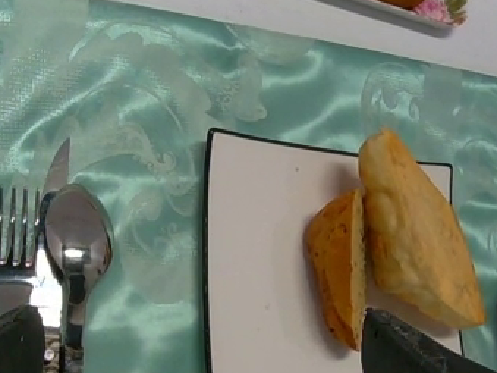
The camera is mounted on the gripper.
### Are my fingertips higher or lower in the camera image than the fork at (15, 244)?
lower

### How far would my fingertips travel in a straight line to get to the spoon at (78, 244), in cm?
20.9 cm

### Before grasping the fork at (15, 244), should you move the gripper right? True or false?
false

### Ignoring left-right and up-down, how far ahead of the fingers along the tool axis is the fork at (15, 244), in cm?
13.0 cm

